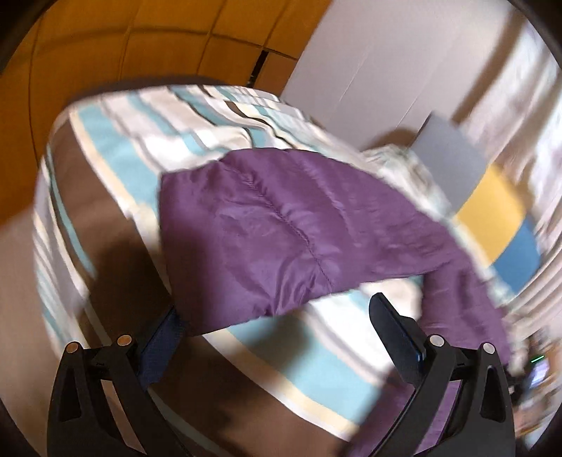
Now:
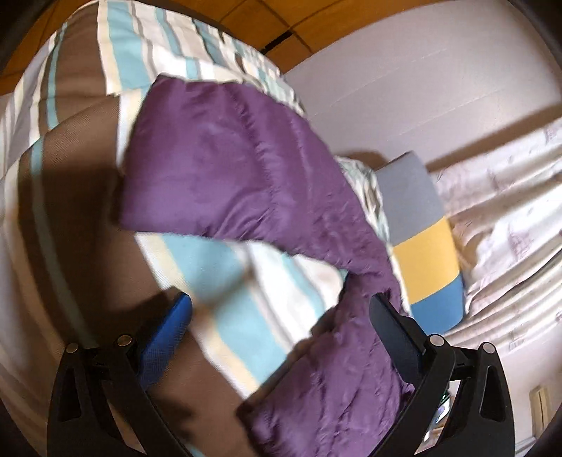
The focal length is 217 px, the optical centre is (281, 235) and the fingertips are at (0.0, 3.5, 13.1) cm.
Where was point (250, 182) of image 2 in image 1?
[289, 250]
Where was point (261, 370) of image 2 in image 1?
[352, 409]
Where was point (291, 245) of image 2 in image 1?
[352, 282]
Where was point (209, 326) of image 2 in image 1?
[285, 385]
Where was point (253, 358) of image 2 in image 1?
[343, 403]
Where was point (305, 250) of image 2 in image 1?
[369, 278]
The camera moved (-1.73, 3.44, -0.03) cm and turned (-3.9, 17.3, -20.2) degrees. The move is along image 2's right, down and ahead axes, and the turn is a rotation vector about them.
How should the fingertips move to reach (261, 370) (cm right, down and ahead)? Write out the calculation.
Same point in image 1: (352, 409)
Lens distortion: too large to triangulate
Depth by eye ~ 13.5 cm
Right of the camera ~ -1.5 cm
Down from the camera ~ 9.8 cm
From the fingertips = (right, down, depth) - fingertips = (-1.5, 9.8, 13.5) - (0.0, 3.5, 13.1) = (-1.5, 6.3, 0.4) cm
Would closing now pinch that exact spot? no
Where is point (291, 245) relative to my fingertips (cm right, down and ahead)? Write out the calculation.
Same point in image 1: (352, 282)
Lens distortion: too large to triangulate
Depth by eye ~ 19.8 cm
Right of the camera = (x - centre x) * depth / focal length = (291 - 281) * 19.8 / 217 = 0.9 cm
Down from the camera = (y - centre y) * depth / focal length = (245 - 235) * 19.8 / 217 = 0.9 cm
From the fingertips = (right, down, depth) - fingertips = (0.9, 0.9, 19.8) - (0.0, 3.5, 13.1) = (0.9, -2.6, 6.7) cm
Would closing now pinch that exact spot? no
